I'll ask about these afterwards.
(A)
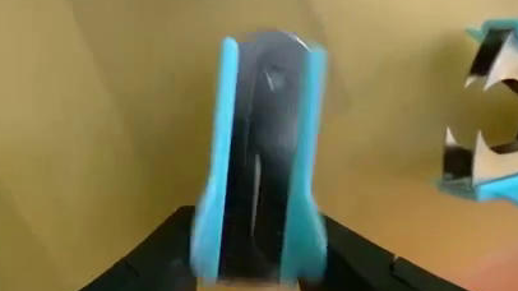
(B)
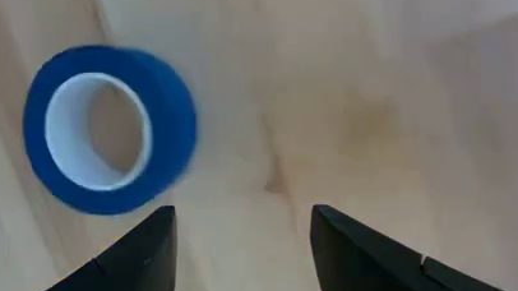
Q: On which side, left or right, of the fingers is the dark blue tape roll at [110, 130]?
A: Left
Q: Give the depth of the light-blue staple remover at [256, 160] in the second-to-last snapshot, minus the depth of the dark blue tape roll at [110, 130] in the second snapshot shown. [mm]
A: -85 mm
